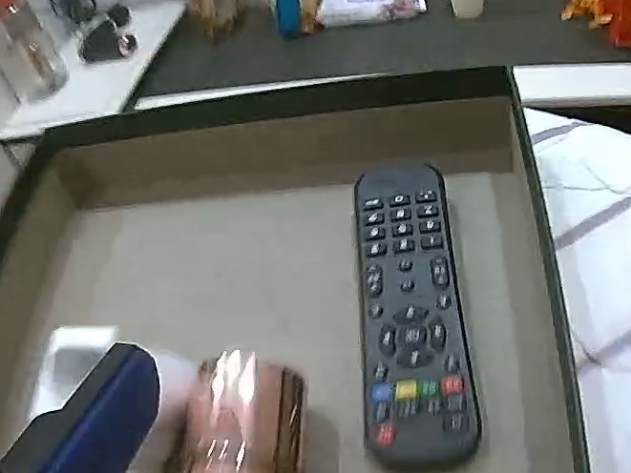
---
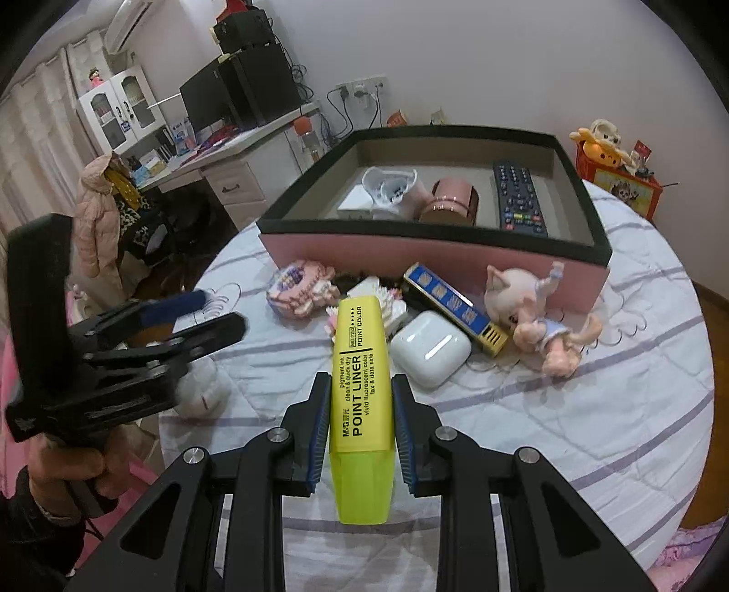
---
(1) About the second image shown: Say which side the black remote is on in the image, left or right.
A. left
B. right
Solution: B. right
